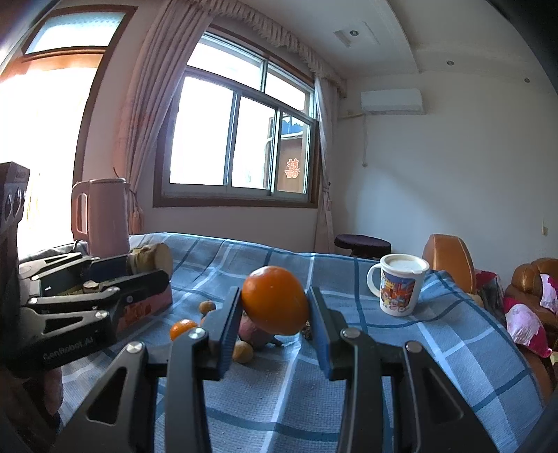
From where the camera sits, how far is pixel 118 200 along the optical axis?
1.540 ft

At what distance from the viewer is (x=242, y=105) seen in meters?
1.62

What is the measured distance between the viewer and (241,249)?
524 mm

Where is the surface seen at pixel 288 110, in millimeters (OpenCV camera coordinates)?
(167, -1341, 1954)

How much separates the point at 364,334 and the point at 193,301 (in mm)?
323

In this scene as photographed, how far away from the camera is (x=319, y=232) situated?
101.22 inches

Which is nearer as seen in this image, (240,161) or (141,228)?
(141,228)

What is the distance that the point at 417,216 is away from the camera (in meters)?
1.98

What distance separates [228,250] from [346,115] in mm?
2737

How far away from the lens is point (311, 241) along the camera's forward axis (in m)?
2.59

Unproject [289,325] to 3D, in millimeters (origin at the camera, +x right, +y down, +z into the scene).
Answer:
(9, 44, 101)

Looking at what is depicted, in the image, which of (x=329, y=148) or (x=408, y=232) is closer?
(x=408, y=232)

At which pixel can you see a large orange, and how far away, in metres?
(274, 299), 0.102 metres

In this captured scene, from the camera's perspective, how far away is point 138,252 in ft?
0.48

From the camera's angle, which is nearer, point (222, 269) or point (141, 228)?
point (222, 269)

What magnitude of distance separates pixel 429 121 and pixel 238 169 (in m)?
2.21

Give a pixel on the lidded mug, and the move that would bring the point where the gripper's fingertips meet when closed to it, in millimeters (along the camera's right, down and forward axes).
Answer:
[399, 283], offset (214, 40, 182)

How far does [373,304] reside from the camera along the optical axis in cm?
37.5

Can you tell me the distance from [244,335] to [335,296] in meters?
0.23
